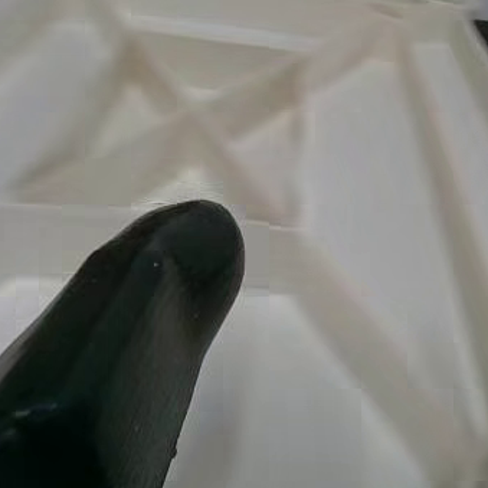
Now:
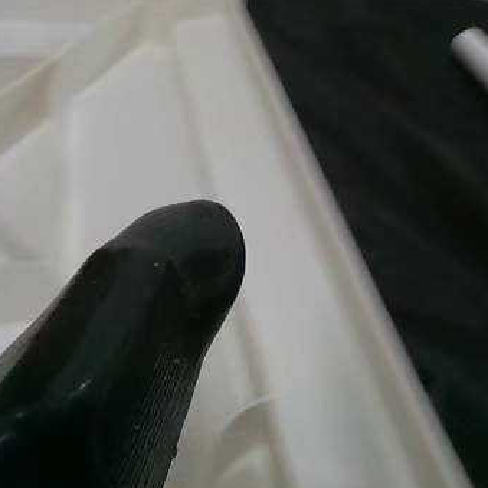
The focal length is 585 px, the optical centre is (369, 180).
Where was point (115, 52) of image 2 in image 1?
[354, 57]
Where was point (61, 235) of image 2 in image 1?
[301, 205]
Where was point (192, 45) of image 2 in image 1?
[426, 58]
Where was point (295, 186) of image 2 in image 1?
out of view
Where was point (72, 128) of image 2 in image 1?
[314, 116]
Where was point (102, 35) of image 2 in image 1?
[345, 40]
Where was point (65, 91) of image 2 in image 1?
[309, 83]
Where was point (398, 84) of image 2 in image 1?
out of view
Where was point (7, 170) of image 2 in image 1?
[257, 142]
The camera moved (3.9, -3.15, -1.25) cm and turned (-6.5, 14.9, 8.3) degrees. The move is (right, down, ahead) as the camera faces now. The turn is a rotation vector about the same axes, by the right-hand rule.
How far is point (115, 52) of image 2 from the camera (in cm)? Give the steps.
Match in image 1: (354, 57)
Lens distortion: small
With the camera's turn undone = (354, 57) rotated by (6.5, -14.9, -8.3) degrees = (170, -7)
Shift in y = -7 - 52 = -59 px
Pixels from centre = -7 - 180 = -187 px
Depth = (focal length * move down - pixels from centre * move ahead) / shift = (585 * (-3.15) - (-187) * (-1.25)) / (-59) = (-1842.75 - 233.75) / (-59) = -2076.5 / (-59) = 35.2 cm
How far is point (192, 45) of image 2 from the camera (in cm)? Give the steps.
Match in image 1: (426, 58)
Lens distortion: small
With the camera's turn undone = (426, 58) rotated by (6.5, -14.9, -8.3) degrees = (248, -11)
Shift in x = 248 - 192 = 56 px
Pixels from centre = 248 - 369 = -121 px
Depth = (focal length * move right - pixels from centre * move ahead) / shift = (585 * 3.9 - (-121) * (-1.25)) / 56 = (2281.5 - 151.25) / 56 = 2130.25 / 56 = 38.0 cm
